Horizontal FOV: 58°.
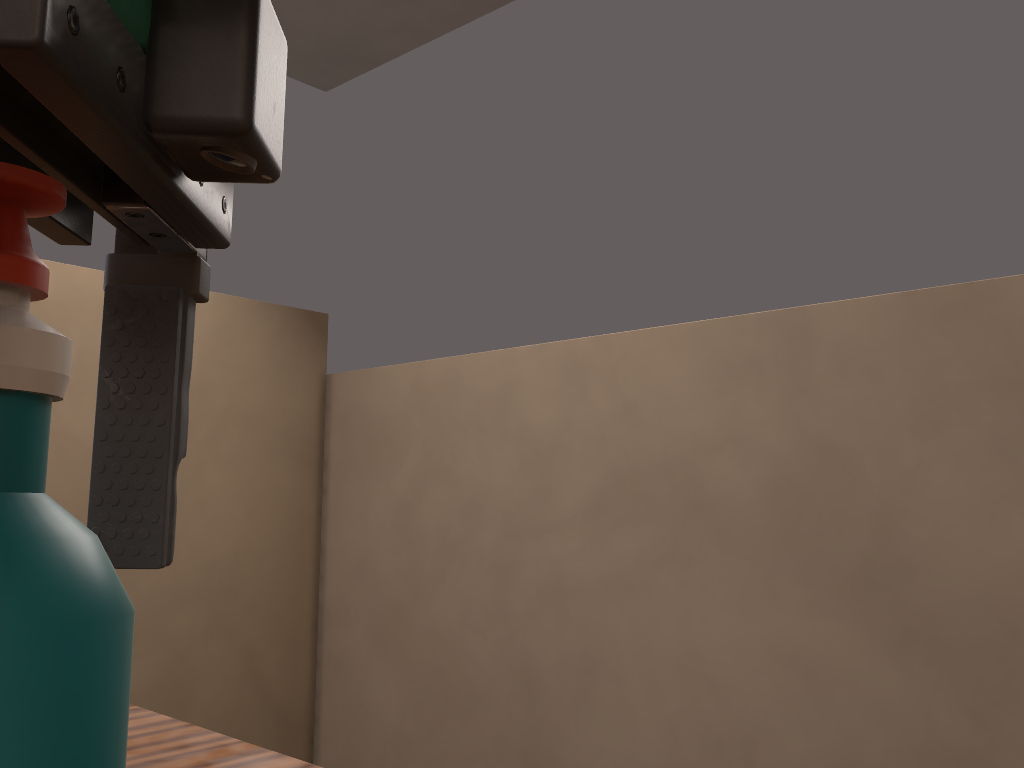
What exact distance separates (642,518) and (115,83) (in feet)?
6.596

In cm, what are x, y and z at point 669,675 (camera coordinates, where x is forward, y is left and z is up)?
(202.2, -34.6, -64.0)

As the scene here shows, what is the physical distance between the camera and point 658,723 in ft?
6.654

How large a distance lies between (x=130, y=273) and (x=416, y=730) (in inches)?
98.30

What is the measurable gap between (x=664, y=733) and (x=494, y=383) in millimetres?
970

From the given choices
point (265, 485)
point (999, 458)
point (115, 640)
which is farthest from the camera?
point (265, 485)

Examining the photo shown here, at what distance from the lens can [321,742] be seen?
281.3cm

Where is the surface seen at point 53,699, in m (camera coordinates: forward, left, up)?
(0.149, 0.074, -0.051)

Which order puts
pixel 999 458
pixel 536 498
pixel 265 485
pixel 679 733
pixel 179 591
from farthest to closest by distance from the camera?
pixel 265 485 → pixel 179 591 → pixel 536 498 → pixel 679 733 → pixel 999 458

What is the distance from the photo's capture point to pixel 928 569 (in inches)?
66.21

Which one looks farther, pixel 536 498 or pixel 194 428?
pixel 194 428

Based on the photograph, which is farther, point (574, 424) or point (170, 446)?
point (574, 424)

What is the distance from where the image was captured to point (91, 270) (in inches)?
96.31

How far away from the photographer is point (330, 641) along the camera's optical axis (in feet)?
9.294

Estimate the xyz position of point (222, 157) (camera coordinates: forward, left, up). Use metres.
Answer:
(0.194, 0.061, 0.048)

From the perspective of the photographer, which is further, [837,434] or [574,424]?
[574,424]

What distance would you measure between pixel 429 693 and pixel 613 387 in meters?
1.011

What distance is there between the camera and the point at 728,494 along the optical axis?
196.9cm

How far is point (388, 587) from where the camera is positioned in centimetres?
267.7

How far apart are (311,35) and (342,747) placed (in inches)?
83.98

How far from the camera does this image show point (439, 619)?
2.522m

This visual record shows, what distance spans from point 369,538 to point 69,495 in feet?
2.725

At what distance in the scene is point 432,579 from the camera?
2.556m
